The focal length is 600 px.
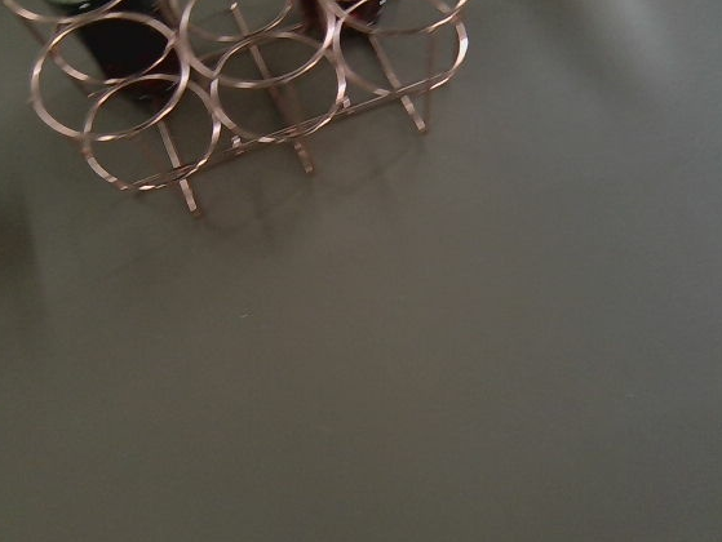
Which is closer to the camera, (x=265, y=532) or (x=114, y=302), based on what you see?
(x=265, y=532)

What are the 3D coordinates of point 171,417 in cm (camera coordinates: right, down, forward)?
(-12.6, 9.7, 39.6)

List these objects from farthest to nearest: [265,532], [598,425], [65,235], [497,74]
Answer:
[497,74] → [65,235] → [598,425] → [265,532]

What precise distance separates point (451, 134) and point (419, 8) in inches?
5.35

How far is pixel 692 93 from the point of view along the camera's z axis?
51.3 centimetres

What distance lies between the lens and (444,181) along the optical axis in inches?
18.60

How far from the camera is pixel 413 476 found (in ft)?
1.27

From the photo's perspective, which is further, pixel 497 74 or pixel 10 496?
pixel 497 74

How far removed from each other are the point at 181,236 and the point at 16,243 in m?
0.12

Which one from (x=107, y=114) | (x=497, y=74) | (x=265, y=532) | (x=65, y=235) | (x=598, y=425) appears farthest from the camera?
(x=497, y=74)

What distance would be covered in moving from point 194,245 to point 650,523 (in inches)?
14.25

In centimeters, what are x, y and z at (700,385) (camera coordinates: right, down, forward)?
(23.6, 8.0, 41.8)

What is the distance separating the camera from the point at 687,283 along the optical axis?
1.467ft

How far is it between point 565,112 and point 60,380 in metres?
0.44

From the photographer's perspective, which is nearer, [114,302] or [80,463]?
[80,463]

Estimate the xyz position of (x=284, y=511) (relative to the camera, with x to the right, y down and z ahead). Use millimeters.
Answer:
(-48, 152, 377)

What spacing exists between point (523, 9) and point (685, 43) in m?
0.14

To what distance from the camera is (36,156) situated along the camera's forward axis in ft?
1.53

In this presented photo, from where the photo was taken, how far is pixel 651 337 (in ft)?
1.41

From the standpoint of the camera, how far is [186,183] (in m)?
0.46

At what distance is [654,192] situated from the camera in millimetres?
475

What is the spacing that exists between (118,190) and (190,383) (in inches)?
6.43

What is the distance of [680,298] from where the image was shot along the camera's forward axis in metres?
0.44
